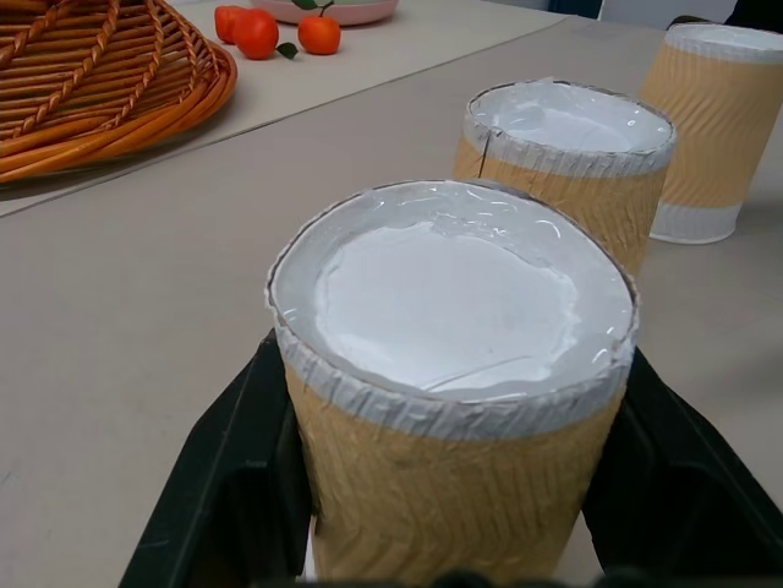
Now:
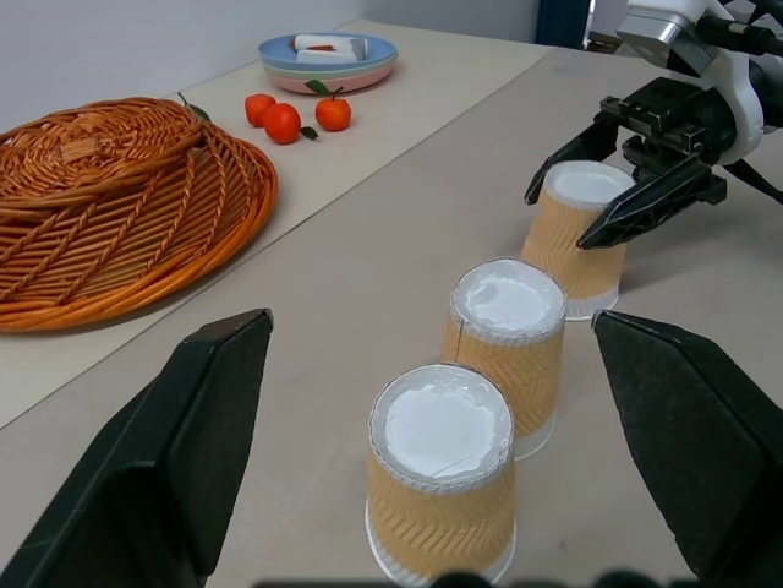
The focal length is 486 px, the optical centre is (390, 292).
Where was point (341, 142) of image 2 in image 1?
[326, 64]
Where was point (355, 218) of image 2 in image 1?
[331, 127]
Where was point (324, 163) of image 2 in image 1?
[301, 78]
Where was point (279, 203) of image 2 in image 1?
[237, 107]
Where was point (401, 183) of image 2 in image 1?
[393, 101]
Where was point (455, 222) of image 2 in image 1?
[459, 141]
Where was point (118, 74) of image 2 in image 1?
out of view
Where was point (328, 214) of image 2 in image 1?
[297, 121]
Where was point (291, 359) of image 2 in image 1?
[212, 263]
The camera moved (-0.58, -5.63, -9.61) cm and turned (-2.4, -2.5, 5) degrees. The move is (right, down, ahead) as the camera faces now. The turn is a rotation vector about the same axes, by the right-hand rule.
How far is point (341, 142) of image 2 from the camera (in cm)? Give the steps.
Match in image 1: (326, 64)
Lens distortion: small
With the camera's turn undone = (326, 64) rotated by (2.4, 2.5, -5) degrees = (326, 46)
Parallax in y = 46 − 142 = -96 px
Pixels from centre = 46 − 292 = -246 px
Depth = (focal length × move down − pixels from centre × move ahead) / parallax = (486 × (-5.63) − (-246) × (-9.61)) / (-96) = (-2736.18 − 2364.06) / (-96) = -5100.24 / (-96) = 53.1 cm
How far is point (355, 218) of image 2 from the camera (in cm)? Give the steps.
Match in image 1: (331, 127)
Lens distortion: small
With the camera's turn undone = (331, 127) rotated by (2.4, 2.5, -5) degrees = (337, 110)
Parallax in y = 110 − 218 = -108 px
Pixels from centre = 110 − 292 = -182 px
Depth = (focal length × move down − pixels from centre × move ahead) / parallax = (486 × (-5.63) − (-182) × (-9.61)) / (-108) = (-2736.18 − 1749.02) / (-108) = -4485.2 / (-108) = 41.5 cm
